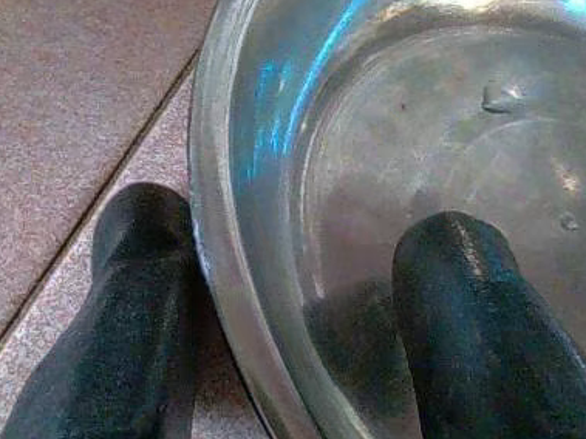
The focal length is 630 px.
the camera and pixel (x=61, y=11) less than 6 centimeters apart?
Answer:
no
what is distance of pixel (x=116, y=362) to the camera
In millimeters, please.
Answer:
63
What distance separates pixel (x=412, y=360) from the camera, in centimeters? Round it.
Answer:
8
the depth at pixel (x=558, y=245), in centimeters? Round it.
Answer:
13
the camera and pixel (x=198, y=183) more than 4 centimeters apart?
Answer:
yes
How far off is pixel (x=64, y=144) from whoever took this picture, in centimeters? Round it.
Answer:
12
